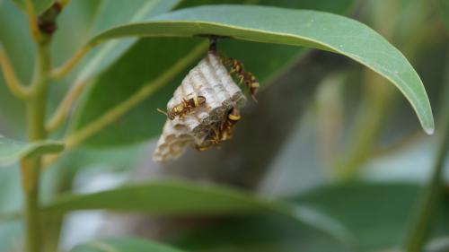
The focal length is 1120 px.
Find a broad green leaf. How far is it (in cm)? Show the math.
Pixel: (293, 35)
Edges: (93, 38), (414, 70)
Span in the image = sqrt((414 - 93)^2 + (70 - 38)^2) = 323 px
Physical span: about 8.6 cm
Distance = focal length * physical span / span in the image = 1120 * 8.6 / 323 = 29.8 cm
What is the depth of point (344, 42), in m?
0.290
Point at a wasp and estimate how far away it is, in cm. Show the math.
Pixel: (184, 107)
Edges: (166, 115), (205, 98)
Span in the image = sqrt((205 - 166)^2 + (115 - 98)^2) = 43 px
Physical span: about 1.2 cm
Distance = focal length * physical span / span in the image = 1120 * 1.2 / 43 = 31.3 cm
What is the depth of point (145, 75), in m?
0.399
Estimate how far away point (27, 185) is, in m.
0.375
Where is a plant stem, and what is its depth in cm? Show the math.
Pixel: (71, 62)
Edges: (53, 77), (90, 45)
Span in the image = sqrt((90 - 53)^2 + (77 - 45)^2) = 49 px
Physical span: about 1.6 cm
Distance = focal length * physical span / span in the image = 1120 * 1.6 / 49 = 36.6 cm
